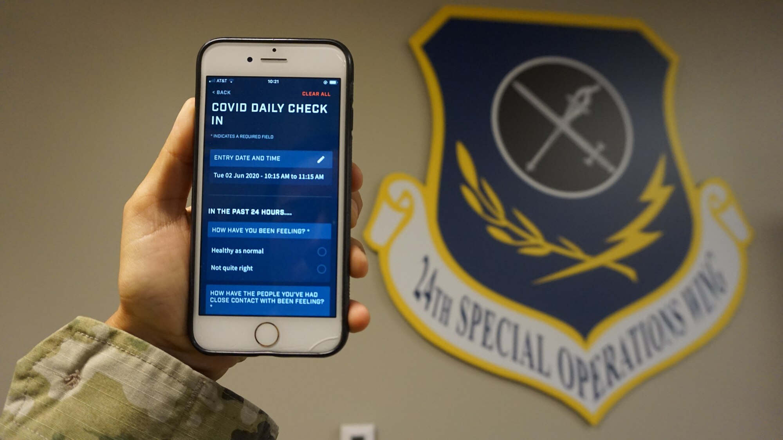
How far into the scene is the black phone case at (345,193), counting from the camera, in cm?

25 centimeters

i need the depth for the white iphone at (271,196)
Answer in cm.

25 centimeters

Please report the distance between the lens and the surface at (271,220). Answer in cm.

25 centimeters

How much distance separates the camera from the surface at (235,231), in cm?

25 centimeters

Depth-wise, the surface at (53,369) or the surface at (230,120): which comes first?

the surface at (53,369)

Q: distance between the black phone case at (345,193) and the white iphone at (271,196), in cm?

3 centimeters

